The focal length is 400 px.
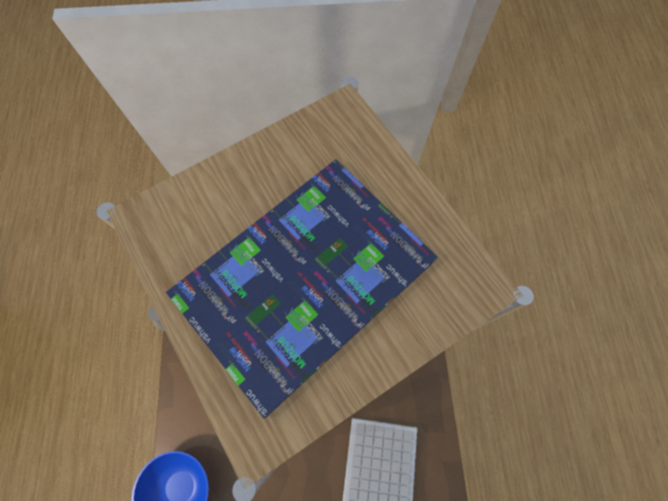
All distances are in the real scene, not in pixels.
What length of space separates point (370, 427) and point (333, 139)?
0.588 m

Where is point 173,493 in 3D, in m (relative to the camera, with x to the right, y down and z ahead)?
(-0.308, 0.466, 0.774)

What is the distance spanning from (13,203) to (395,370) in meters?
2.166

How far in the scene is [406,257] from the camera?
1.323ft

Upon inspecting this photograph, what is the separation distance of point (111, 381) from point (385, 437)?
4.207 feet

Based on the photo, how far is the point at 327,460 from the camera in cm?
79.6

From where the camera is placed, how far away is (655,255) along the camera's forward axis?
69.64 inches

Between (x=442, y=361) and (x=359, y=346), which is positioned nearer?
(x=359, y=346)

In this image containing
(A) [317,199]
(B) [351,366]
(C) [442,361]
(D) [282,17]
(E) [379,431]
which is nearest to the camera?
(B) [351,366]

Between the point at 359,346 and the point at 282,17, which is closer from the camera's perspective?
the point at 359,346

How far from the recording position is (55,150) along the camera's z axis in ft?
6.439

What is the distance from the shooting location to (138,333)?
1666 millimetres

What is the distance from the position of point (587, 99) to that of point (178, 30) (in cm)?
213.2

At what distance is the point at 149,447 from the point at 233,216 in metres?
1.465

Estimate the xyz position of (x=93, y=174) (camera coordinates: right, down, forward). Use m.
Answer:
(-1.143, -0.358, 1.917)

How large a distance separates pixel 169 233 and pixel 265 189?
112 mm

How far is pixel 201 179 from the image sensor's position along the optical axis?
1.470 ft

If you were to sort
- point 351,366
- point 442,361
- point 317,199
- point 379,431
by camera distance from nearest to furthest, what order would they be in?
point 351,366, point 317,199, point 379,431, point 442,361

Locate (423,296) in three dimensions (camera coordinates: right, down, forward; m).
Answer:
(0.089, 0.046, 0.402)

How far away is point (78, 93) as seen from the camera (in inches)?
81.80

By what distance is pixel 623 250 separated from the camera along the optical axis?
1.779 metres

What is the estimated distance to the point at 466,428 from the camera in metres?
1.540

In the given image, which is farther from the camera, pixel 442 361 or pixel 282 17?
pixel 442 361
